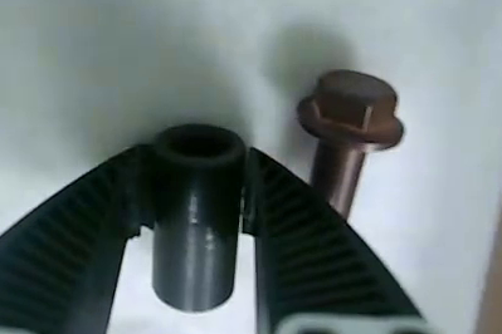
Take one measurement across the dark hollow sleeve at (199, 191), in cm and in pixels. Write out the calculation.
Actual span ≈ 4.6 cm
Edge pixels: (198, 312), (201, 125)
Span in the image = √((201 − 198)² + (312 − 125)²) = 187 px
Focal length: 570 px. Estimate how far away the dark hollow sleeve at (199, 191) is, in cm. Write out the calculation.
Distance from the camera = focal length × actual span ÷ span in the image = 570 × 4.6 ÷ 187 = 14.0 cm
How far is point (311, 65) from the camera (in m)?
0.136
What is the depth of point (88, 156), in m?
0.141
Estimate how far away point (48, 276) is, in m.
0.093
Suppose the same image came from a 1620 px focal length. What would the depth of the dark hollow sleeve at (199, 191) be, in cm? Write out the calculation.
Distance from the camera = focal length × actual span ÷ span in the image = 1620 × 4.6 ÷ 187 = 39.9 cm
